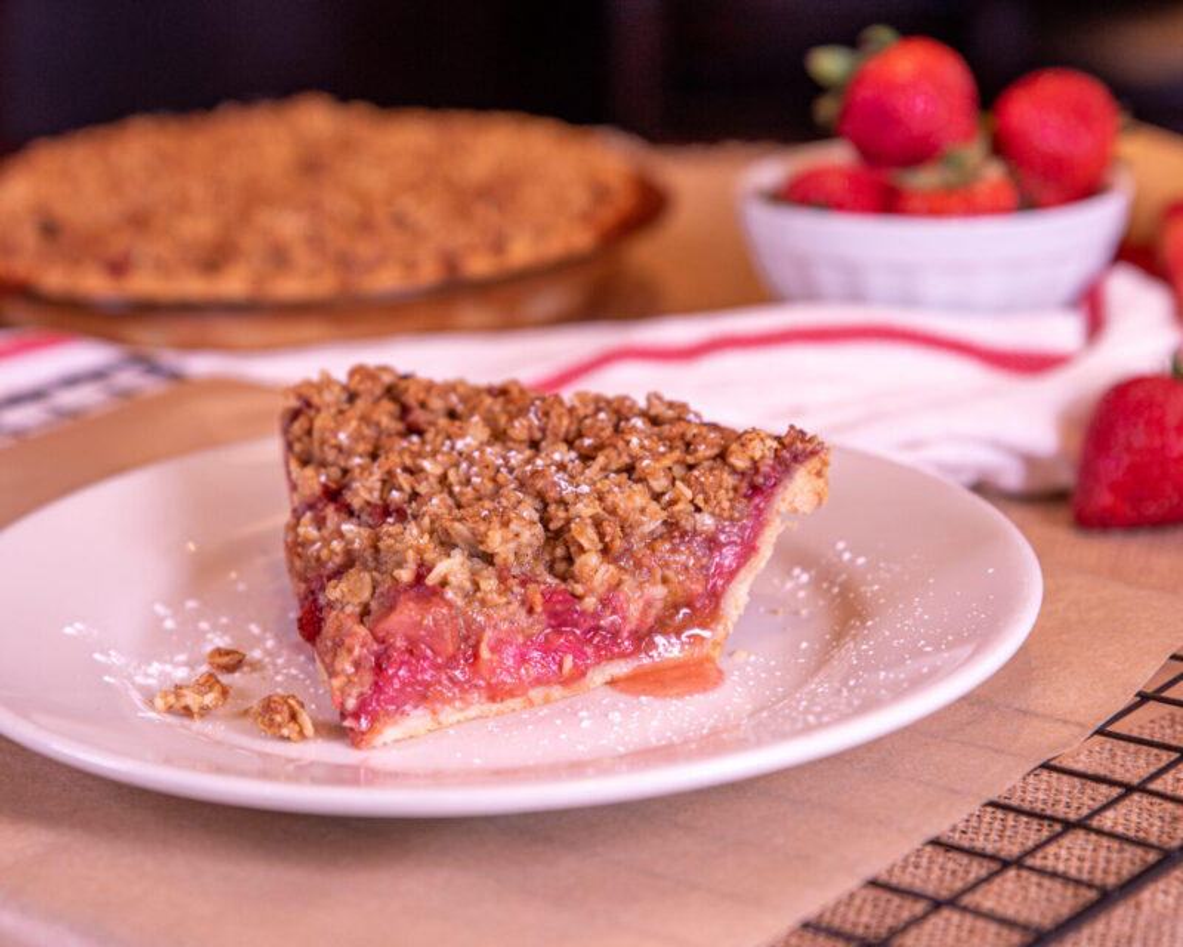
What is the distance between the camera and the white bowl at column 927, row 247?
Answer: 28.1 in
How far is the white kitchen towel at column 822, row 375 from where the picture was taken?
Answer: 26.9 in
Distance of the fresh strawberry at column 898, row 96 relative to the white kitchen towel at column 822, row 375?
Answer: 3.5 in
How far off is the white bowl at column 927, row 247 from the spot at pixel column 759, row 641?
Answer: 8.4 in
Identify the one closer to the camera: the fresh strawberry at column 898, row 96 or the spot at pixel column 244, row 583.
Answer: The spot at pixel column 244, row 583
